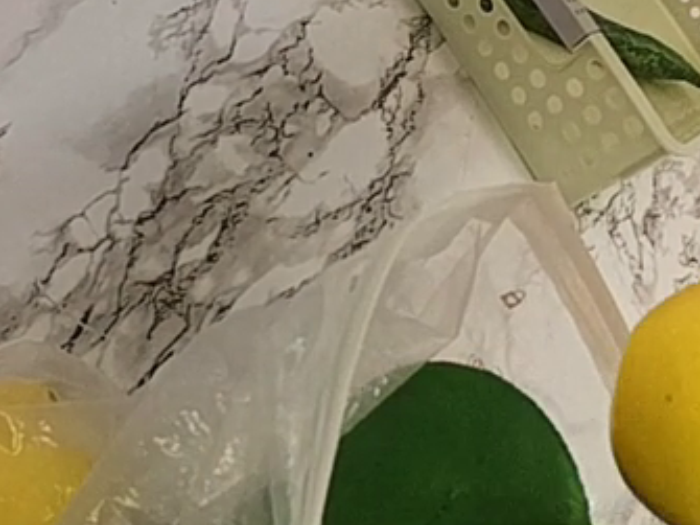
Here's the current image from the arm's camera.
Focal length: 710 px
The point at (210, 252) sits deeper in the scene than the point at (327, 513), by 0.143 m.
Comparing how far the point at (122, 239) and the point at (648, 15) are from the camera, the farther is the point at (648, 15).
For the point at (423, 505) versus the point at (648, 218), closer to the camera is the point at (423, 505).
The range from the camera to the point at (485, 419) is 0.115 m.
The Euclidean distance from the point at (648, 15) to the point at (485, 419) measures 0.474 m.
